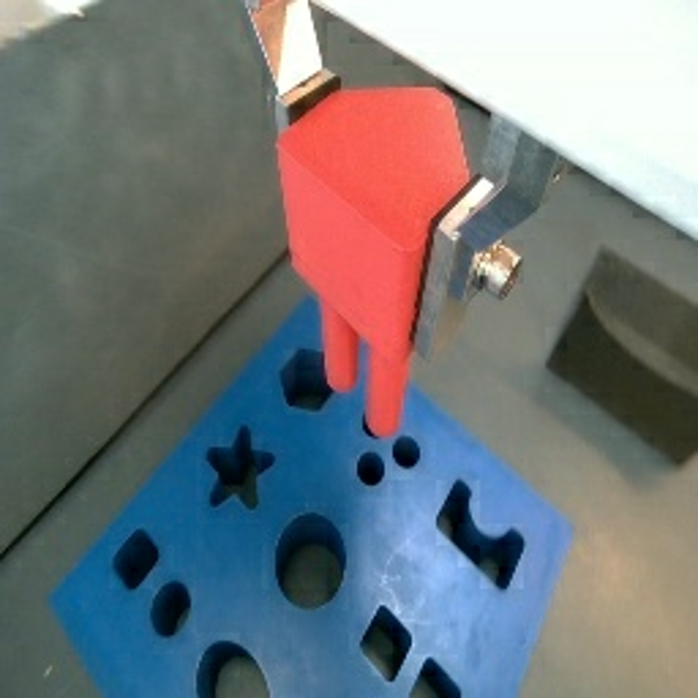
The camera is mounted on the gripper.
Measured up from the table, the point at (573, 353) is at 0.028 m.
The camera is 0.316 m above the table.
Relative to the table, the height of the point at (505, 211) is 0.250 m.
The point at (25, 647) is 0.000 m above the table.
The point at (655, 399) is 0.037 m above the table.
